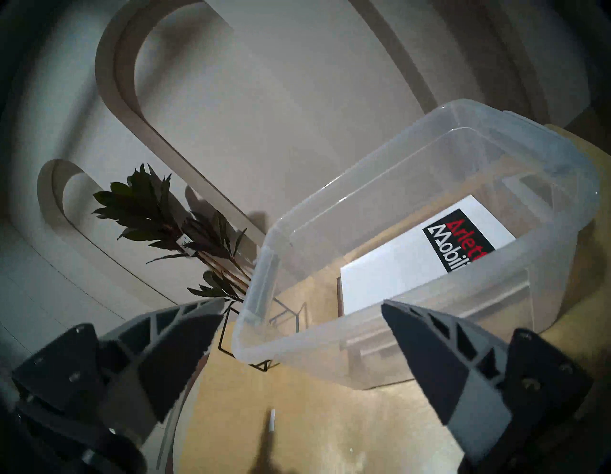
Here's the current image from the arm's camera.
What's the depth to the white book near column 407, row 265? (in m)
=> I'd estimate 0.37 meters.
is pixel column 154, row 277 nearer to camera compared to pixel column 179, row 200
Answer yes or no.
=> no
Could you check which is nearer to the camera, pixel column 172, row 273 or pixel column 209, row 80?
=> Pixel column 209, row 80, it seems.
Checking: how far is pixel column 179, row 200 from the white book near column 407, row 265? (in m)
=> I get 1.44 meters.
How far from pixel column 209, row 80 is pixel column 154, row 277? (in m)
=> That's roughly 1.72 meters.
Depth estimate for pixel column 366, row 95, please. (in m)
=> Pixel column 366, row 95 sits about 1.13 meters away.
